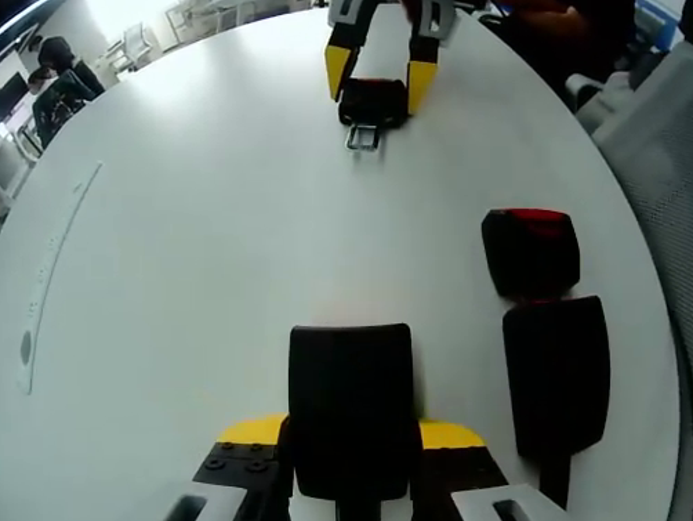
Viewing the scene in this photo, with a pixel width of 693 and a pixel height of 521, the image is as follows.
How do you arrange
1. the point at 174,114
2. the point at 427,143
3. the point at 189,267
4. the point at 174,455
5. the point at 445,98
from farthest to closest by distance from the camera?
the point at 174,114 → the point at 445,98 → the point at 427,143 → the point at 189,267 → the point at 174,455

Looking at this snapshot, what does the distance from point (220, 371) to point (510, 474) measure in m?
0.163

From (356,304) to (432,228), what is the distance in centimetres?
6.3

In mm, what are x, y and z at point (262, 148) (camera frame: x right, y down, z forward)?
(-66, -89, 212)

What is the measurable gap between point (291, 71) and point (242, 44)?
19.0 centimetres

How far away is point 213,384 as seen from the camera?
137mm

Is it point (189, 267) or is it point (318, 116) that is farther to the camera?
point (318, 116)

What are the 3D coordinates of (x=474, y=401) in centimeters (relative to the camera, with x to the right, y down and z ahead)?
(6.2, 6.8, 12.0)

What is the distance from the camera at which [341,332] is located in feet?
0.351

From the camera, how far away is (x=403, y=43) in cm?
28.9

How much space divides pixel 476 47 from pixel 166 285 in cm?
43.2

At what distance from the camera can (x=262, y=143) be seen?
0.216m

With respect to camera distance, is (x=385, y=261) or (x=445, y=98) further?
(x=445, y=98)

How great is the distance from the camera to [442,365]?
131 mm

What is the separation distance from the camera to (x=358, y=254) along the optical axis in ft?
0.531

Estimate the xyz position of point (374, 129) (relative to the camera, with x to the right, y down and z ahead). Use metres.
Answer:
(0.020, -0.097, 0.199)

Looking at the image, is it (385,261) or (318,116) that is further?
(318,116)

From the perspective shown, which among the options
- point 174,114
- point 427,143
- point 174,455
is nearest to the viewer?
point 174,455

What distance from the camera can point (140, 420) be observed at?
128 millimetres

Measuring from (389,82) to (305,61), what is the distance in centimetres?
14.9

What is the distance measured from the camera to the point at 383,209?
0.174 m

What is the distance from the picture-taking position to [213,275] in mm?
166

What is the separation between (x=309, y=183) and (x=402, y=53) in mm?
226
